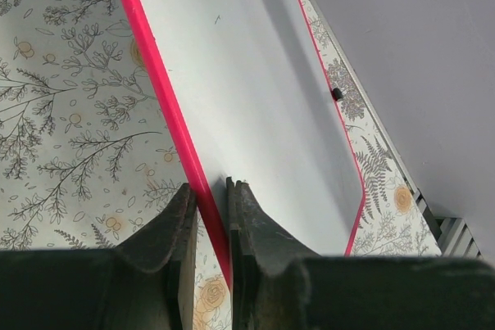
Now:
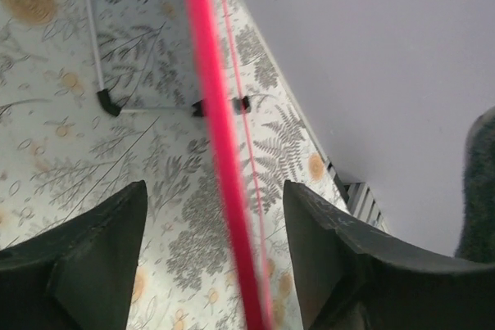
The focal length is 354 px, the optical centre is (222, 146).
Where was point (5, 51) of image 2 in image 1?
[130, 94]
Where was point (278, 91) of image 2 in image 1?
[364, 122]
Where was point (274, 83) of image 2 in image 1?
[360, 115]
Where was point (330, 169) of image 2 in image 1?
[420, 202]
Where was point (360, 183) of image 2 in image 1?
[456, 219]
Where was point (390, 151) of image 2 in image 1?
[492, 187]
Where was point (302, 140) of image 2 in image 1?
[389, 171]
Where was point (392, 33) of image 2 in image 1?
[493, 66]
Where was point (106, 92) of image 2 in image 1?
hidden
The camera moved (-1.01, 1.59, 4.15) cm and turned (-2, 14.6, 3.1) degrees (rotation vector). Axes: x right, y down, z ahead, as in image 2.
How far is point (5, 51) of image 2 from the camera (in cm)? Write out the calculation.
Same point in image 1: (130, 94)
Lens distortion: small
With the camera's turn undone = (130, 94) rotated by (2, -14.6, -3.1) degrees = (20, 83)
Shift in y = 83 - 51 = 32 px
Pixels from centre = 83 - 146 = -63 px
Depth = (focal length * move down - pixels from centre * move ahead) / shift = (354 * 1.59 - (-63) * 4.15) / 32 = (562.86 - (-261.45)) / 32 = 824.31 / 32 = 25.8 cm
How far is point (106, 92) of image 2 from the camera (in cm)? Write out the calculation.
Same point in image 1: hidden, so can't triangulate
Depth by eye ~ 29.7 cm
